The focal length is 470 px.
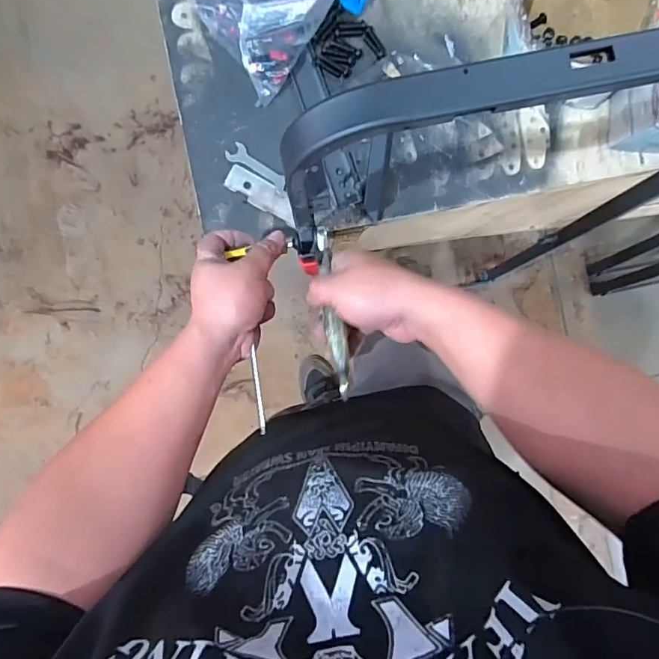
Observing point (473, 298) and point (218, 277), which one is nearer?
point (473, 298)

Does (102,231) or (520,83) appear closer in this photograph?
(520,83)

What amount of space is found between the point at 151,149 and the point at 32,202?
14.83 inches

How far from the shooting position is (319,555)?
280mm

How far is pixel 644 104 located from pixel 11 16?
1.721m

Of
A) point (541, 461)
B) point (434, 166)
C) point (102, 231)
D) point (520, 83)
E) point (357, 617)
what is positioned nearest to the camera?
point (357, 617)

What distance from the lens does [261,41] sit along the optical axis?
553mm

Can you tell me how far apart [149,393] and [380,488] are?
0.644 feet

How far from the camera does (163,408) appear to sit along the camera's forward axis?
0.367m

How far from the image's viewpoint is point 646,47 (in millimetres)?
285

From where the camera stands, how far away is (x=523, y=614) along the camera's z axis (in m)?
0.203

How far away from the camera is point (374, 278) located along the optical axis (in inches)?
15.70

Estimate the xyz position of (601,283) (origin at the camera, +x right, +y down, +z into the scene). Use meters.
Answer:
(0.799, -0.138, 1.352)

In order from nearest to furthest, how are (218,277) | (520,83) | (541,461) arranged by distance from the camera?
(520,83)
(541,461)
(218,277)

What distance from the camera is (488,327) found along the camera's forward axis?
36.0cm

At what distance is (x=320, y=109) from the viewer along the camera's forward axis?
309 mm

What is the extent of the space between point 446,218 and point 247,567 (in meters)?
0.966

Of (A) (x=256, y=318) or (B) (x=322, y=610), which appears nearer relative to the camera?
(B) (x=322, y=610)

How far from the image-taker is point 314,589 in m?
0.266

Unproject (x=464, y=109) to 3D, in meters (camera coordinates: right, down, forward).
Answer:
(0.086, -0.140, 0.291)

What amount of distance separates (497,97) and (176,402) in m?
0.316

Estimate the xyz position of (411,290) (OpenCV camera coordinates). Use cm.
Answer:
(6.8, -3.3, 38.7)

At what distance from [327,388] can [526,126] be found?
34.61 inches
